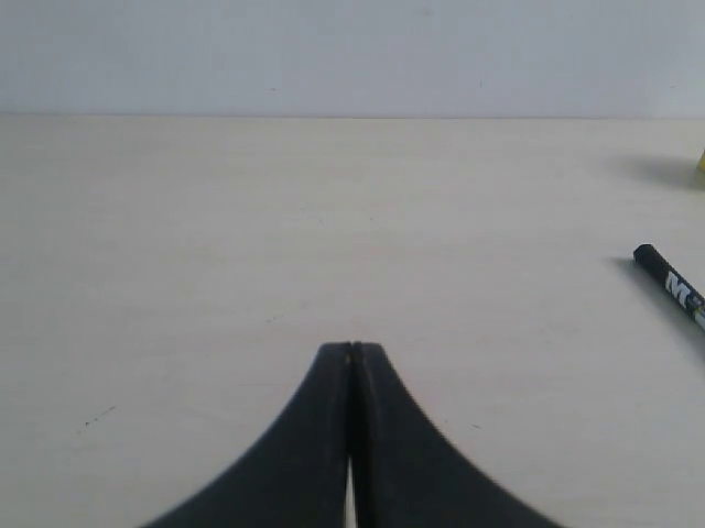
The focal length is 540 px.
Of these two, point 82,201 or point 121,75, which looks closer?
point 82,201

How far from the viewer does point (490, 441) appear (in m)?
0.305

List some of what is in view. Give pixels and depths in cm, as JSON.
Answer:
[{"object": "cube", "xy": [702, 164], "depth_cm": 59.1}]

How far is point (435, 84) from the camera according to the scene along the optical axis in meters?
0.663

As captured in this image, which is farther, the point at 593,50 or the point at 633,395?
the point at 593,50

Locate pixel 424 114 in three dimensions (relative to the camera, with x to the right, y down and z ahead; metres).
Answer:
(0.094, -0.158, 0.687)

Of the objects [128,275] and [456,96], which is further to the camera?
[456,96]

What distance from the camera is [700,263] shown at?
0.447m

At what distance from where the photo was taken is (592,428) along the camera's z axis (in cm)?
31.4

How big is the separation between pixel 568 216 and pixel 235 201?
0.308 meters

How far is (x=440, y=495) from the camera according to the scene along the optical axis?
0.065 metres

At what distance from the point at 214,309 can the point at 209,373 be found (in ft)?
0.191

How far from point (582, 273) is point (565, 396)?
5.21 inches

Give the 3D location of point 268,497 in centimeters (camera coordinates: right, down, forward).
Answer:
(-1.0, 3.0, 6.3)

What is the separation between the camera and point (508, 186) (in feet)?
1.781

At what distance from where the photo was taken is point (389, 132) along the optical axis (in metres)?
0.642

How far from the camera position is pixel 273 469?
0.231ft

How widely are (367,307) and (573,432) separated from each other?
0.499 feet
